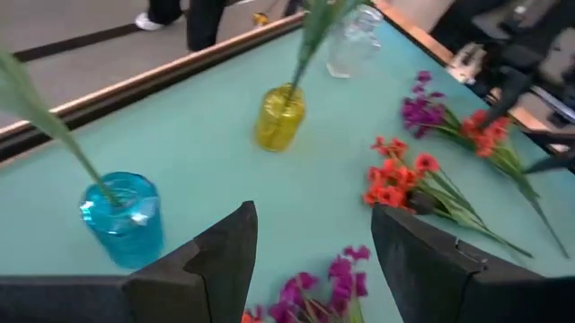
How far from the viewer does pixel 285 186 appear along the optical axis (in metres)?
0.416

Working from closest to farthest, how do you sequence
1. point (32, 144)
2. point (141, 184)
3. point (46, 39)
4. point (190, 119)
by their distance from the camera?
point (141, 184) → point (32, 144) → point (190, 119) → point (46, 39)

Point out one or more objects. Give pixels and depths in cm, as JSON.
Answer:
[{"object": "blue vase", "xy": [121, 215], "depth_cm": 21.8}]

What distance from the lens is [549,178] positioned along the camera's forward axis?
24.33 inches

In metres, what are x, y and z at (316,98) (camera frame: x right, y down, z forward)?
(0.048, -0.120, 0.529)

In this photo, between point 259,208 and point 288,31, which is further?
point 288,31

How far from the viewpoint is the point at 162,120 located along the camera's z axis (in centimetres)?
40.9

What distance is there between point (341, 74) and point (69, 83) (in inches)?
57.76

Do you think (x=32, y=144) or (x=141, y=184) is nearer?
(x=141, y=184)

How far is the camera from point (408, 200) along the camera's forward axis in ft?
1.432

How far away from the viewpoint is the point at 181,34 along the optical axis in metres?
1.812

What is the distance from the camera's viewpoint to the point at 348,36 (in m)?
0.504

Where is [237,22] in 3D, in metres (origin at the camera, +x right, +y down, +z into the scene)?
(-0.368, -0.992, 2.028)

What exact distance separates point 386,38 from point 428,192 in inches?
17.23

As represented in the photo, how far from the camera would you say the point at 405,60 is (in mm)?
688

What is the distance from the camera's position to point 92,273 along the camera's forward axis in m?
0.294

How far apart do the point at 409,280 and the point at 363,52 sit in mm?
513

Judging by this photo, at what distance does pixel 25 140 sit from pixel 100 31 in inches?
65.87
